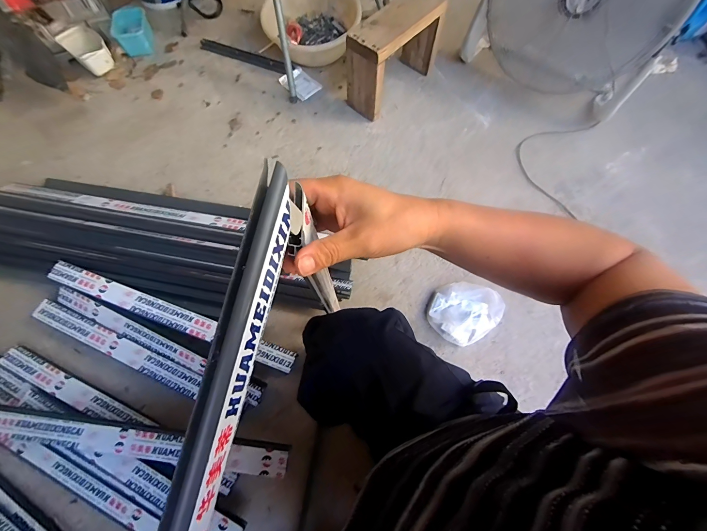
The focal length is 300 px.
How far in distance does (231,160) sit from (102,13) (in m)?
0.918

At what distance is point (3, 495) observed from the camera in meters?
0.713

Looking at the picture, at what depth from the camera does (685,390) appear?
170 millimetres

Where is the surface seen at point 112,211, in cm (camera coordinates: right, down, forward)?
(-71.6, -15.9, 90.1)

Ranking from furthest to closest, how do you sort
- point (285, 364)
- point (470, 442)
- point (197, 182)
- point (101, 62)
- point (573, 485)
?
point (101, 62), point (197, 182), point (285, 364), point (470, 442), point (573, 485)

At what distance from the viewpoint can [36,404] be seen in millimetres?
755

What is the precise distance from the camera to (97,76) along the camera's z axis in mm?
1214

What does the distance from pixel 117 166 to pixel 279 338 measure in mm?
869

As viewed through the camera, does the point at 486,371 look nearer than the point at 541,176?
Yes

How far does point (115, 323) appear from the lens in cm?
82.1

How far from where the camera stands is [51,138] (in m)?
1.112

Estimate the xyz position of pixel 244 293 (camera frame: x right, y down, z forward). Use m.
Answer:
(-0.060, 0.016, 0.166)

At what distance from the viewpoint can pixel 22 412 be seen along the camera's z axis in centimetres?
73.7

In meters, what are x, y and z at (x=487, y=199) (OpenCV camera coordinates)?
(0.470, -0.230, 1.063)

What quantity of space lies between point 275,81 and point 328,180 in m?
1.201

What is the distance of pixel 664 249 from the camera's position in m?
1.066

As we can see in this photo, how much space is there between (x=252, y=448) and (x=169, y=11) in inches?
72.41

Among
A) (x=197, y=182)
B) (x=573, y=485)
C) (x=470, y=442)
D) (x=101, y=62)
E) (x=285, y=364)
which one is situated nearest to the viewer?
(x=573, y=485)

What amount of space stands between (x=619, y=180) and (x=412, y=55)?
890 mm

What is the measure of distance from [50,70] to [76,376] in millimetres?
1092

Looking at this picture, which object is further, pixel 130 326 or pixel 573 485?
pixel 130 326

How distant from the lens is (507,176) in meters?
1.078

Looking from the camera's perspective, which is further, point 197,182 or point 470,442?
point 197,182
